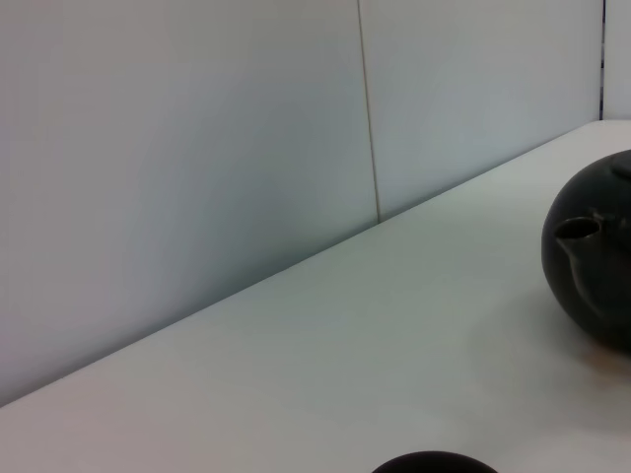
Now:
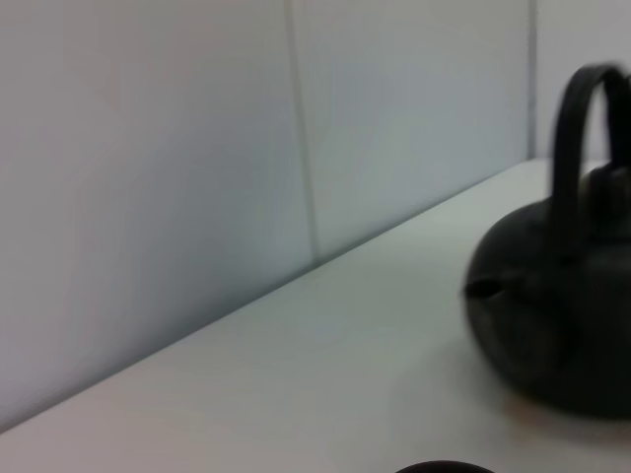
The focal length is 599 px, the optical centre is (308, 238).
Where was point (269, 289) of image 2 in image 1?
[332, 244]
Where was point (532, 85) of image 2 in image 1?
[604, 42]
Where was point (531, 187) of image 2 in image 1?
[605, 145]
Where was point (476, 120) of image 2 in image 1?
[545, 78]
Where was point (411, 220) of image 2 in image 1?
[474, 179]
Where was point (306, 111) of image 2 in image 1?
[372, 63]
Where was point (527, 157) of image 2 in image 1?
[597, 118]
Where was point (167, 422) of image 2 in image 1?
[240, 362]
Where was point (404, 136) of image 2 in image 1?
[470, 92]
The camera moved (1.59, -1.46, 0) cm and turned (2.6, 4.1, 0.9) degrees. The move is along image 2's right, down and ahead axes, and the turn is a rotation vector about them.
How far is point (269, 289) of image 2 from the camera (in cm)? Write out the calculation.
In image 1: (332, 244)
Lens distortion: small
Corrected for the turn = (332, 244) rotated by (-2.6, -4.1, -0.9) degrees = (289, 271)
Parallax in x = 289 - 269 = 20 px
Pixels from centre = 289 - 308 = -19 px
Depth = (focal length · move right - pixels from centre · move ahead) / parallax = (599 · 1.59 - (-19) · 0) / 20 = (952.41 - 0) / 20 = 952.41 / 20 = 47.6 cm
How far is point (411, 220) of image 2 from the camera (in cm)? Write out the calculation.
In image 1: (474, 179)
Lens distortion: small
Corrected for the turn = (474, 179) rotated by (-2.6, -4.1, -0.9) degrees = (427, 205)
Parallax in x = 427 - 411 = 16 px
Pixels from centre = 427 - 308 = 119 px
Depth = (focal length · move right - pixels from centre · move ahead) / parallax = (599 · 1.59 - 119 · 0) / 16 = (952.41 - 0) / 16 = 952.41 / 16 = 59.5 cm
